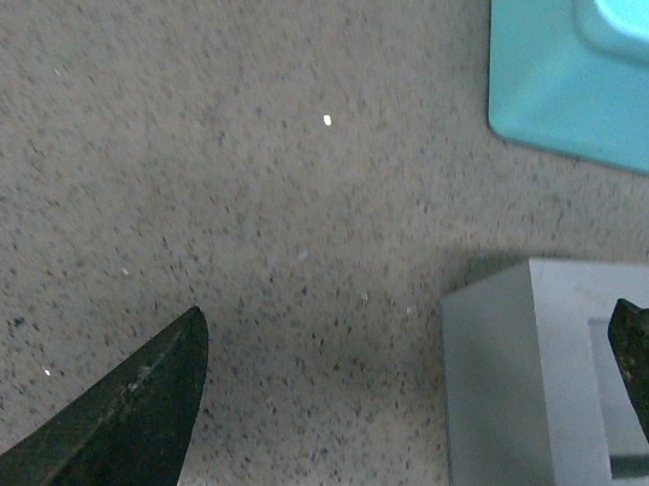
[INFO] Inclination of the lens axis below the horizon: 70°
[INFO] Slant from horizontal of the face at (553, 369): 1°
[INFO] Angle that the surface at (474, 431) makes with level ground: 90°
